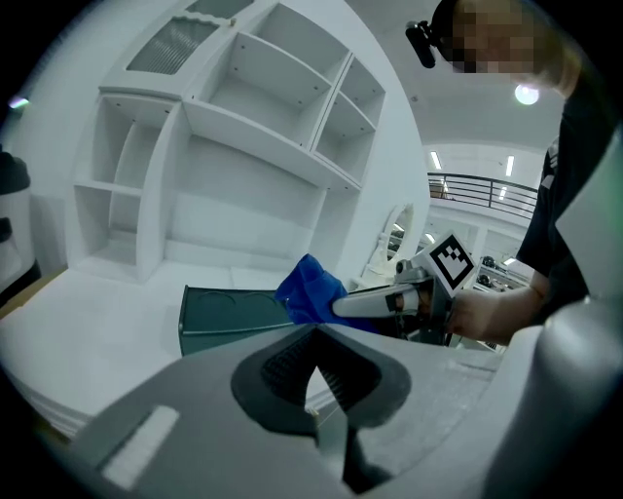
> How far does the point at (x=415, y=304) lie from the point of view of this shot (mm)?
Estimated at 149 millimetres.
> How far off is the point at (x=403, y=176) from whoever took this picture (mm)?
I'd estimate 1201 millimetres.
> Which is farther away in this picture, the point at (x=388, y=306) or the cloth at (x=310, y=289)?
The cloth at (x=310, y=289) is farther.
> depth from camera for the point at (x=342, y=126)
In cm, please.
59.5 centimetres.
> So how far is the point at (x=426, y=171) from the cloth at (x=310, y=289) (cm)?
Roughly 229.3 centimetres in a straight line.
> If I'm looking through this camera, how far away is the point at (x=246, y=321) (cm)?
About 26.3 centimetres from the camera.
